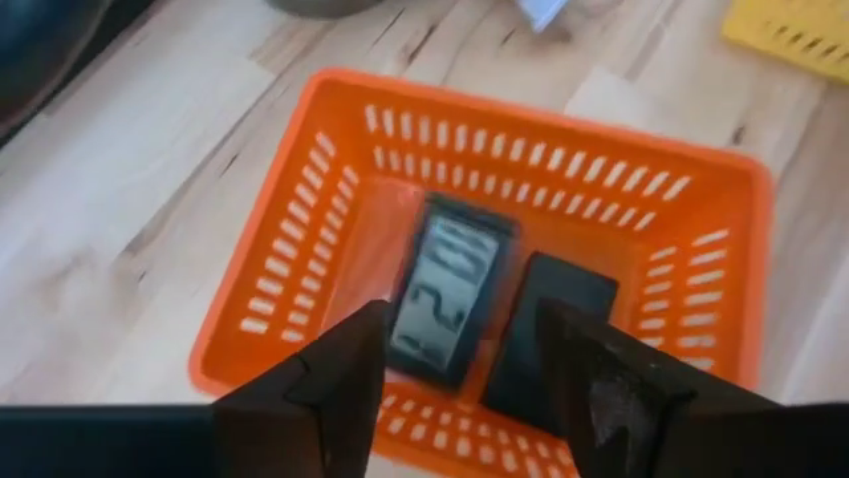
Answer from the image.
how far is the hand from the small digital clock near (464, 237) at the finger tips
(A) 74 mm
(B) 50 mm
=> B
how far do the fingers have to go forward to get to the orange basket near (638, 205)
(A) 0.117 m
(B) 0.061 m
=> B
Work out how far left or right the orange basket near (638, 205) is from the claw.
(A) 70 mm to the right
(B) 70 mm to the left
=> A
